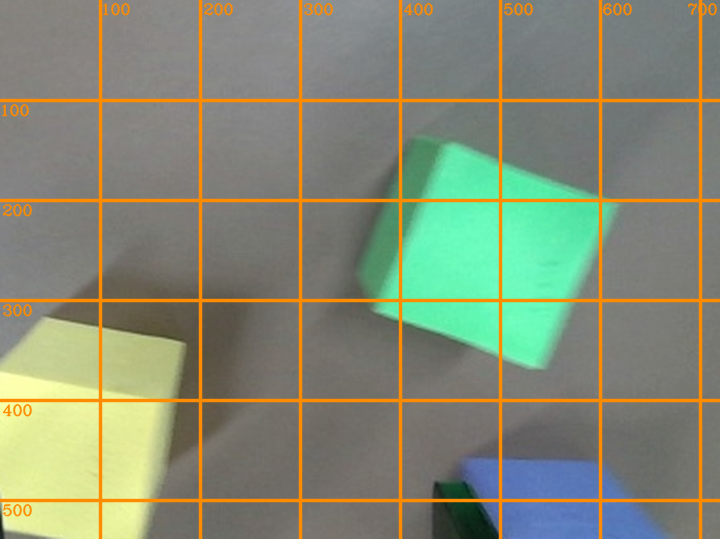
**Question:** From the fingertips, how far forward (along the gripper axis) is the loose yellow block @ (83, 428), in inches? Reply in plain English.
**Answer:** The loose yellow block @ (83, 428) lies ahead of the gripper tips, along the gripper axis, by 3 inches.

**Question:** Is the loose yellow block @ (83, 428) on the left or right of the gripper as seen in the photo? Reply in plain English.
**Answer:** Measured against the claw, the loose yellow block @ (83, 428) lies left.

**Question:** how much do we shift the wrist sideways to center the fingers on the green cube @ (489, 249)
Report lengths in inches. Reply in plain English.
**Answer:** The side-to-side move that centers the gripper on the green cube @ (489, 249) is 3 inches right.

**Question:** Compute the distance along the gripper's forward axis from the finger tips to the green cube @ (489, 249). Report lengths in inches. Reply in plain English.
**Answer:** To be level with the green cube @ (489, 249), the gripper must still advance 3 inches.

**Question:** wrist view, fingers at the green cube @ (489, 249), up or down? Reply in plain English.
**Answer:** In this camera frame, the fingers aim at the green cube @ (489, 249) once they move up.

